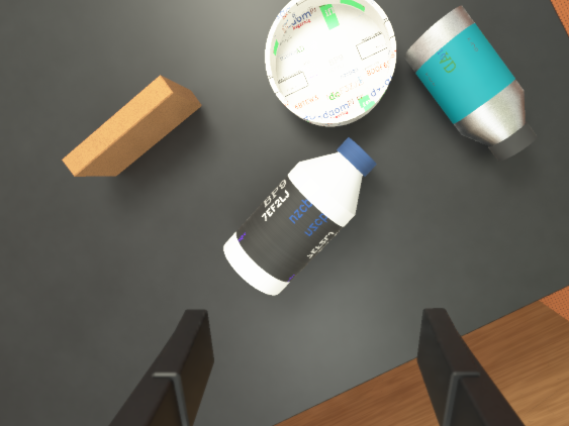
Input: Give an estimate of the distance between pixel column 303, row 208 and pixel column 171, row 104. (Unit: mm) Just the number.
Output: 130
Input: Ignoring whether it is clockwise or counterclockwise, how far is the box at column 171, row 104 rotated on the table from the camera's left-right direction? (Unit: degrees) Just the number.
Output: 37
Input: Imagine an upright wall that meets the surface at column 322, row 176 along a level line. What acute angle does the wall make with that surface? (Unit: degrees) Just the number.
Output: 52
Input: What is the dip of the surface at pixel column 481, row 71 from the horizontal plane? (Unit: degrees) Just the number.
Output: 5
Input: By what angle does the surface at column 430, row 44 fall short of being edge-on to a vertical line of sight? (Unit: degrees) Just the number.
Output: 58
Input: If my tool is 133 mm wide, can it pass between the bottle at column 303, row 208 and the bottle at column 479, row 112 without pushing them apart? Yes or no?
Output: No.
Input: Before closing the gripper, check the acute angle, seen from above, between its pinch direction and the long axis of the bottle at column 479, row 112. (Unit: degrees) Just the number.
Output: 53
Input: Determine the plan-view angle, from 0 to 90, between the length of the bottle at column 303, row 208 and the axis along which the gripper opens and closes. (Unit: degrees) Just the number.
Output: 47
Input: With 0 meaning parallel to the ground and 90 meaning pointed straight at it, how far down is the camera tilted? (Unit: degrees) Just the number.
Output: 78
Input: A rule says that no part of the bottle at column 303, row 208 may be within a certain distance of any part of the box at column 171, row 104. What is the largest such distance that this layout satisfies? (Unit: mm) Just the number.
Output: 98
